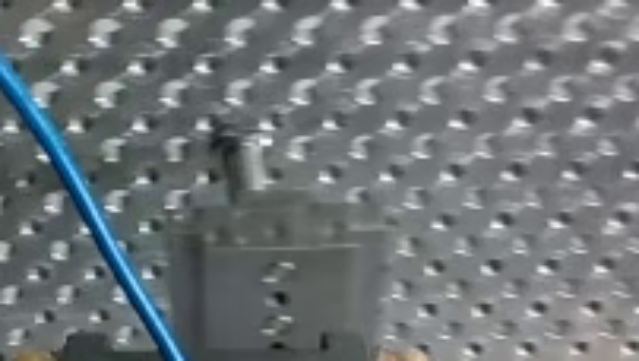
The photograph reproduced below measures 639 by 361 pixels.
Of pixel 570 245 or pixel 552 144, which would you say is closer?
pixel 552 144

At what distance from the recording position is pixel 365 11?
0.283 metres

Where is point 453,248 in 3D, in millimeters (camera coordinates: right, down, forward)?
(46, 24, 336)

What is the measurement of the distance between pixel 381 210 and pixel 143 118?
86 mm

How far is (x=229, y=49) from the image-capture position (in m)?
0.284

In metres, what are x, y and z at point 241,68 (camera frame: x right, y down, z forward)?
(-0.023, -0.034, 0.287)

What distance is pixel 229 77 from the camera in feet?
0.947

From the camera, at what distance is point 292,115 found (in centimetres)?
29.9

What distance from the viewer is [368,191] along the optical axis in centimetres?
31.9

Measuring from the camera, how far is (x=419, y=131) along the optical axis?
308 millimetres

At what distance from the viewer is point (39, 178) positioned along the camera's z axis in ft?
0.983

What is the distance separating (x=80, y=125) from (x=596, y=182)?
0.554 feet

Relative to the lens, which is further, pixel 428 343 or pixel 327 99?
pixel 428 343

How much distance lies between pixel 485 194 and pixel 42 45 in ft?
0.499

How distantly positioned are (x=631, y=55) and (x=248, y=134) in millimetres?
117

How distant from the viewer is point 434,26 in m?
0.289
